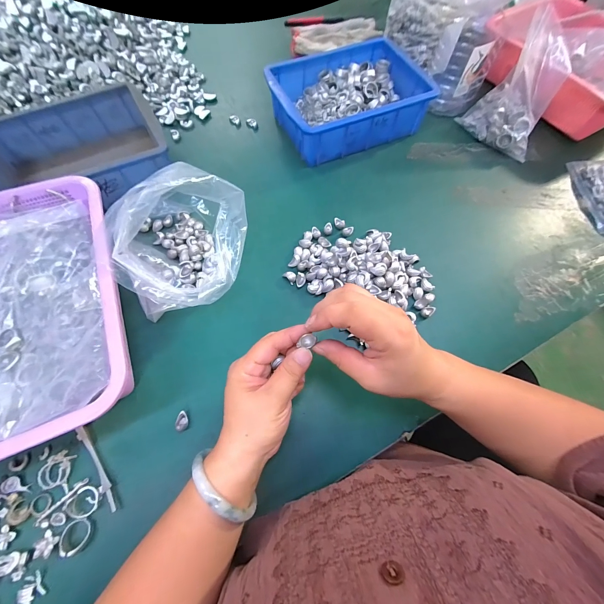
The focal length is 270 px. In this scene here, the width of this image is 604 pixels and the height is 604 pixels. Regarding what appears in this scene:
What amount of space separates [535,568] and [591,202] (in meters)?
0.528

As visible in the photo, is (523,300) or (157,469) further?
(523,300)

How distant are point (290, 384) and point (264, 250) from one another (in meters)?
0.227

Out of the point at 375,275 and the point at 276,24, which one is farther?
the point at 276,24

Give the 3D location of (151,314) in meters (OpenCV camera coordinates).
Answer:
(-0.190, 0.016, 0.345)

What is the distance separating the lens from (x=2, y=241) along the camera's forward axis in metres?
0.306

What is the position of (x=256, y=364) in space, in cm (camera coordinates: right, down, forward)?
(-4.0, 5.4, 23.6)

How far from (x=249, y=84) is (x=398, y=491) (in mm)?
711

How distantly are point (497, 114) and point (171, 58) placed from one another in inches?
24.14

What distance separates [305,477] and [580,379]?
4.387 ft

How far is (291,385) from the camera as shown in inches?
9.09

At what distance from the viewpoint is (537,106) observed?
440mm

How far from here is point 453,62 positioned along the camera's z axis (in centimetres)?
49.2

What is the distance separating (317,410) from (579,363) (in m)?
1.319

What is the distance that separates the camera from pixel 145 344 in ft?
1.107

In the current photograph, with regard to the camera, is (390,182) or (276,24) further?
(276,24)

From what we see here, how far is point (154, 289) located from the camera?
28.8cm

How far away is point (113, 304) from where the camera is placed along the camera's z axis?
27.6 centimetres

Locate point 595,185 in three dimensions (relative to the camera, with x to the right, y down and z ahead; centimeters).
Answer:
(46.4, -18.4, 43.2)

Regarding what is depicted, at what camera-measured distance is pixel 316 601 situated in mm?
155

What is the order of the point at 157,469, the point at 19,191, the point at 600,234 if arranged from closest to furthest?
1. the point at 157,469
2. the point at 19,191
3. the point at 600,234

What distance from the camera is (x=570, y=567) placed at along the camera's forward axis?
0.143 metres

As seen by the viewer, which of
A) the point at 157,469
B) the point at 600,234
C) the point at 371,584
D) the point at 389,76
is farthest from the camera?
the point at 389,76
